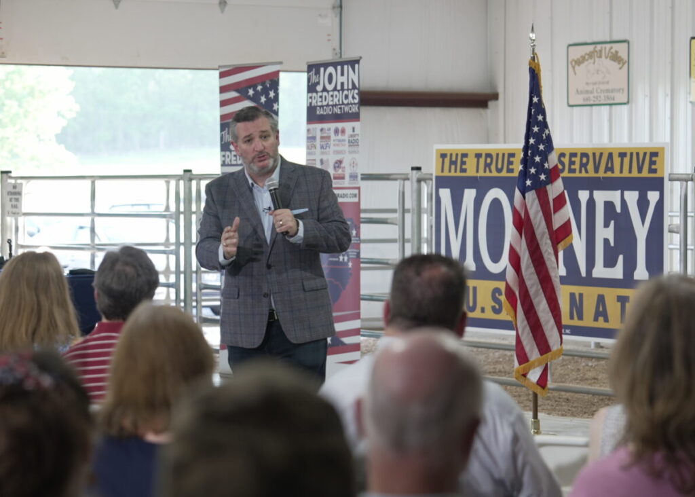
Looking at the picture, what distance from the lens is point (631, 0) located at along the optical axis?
62.3 feet

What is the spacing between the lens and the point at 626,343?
316cm

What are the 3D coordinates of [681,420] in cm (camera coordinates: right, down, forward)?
(57, 29, 302)

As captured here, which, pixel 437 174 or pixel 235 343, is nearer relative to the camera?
pixel 235 343

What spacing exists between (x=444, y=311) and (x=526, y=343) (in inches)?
195

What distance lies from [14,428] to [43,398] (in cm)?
11

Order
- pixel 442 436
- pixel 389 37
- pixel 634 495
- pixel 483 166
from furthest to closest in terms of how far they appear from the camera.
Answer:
pixel 389 37 > pixel 483 166 > pixel 634 495 > pixel 442 436

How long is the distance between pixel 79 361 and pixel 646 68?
1429 centimetres

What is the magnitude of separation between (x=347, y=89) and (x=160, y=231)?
39.7 feet

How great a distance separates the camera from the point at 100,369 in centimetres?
512

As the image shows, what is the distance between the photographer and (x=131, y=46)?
20.3m

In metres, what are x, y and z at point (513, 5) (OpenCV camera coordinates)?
(2.11, -3.10, 22.39)

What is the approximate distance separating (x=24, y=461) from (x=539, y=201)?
7235 millimetres

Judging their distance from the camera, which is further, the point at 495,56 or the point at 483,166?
the point at 495,56

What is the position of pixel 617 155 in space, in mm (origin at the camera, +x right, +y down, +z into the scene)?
(1599, -548, 10404)

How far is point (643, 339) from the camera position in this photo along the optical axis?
310 centimetres

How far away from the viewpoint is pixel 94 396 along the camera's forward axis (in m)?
5.12

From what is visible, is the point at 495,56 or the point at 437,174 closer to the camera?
the point at 437,174

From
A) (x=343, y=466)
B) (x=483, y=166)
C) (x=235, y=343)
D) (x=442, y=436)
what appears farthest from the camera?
(x=483, y=166)

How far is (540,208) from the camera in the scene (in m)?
8.99

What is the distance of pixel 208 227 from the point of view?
7291mm

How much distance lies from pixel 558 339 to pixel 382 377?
705 cm

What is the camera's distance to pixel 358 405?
2577 millimetres
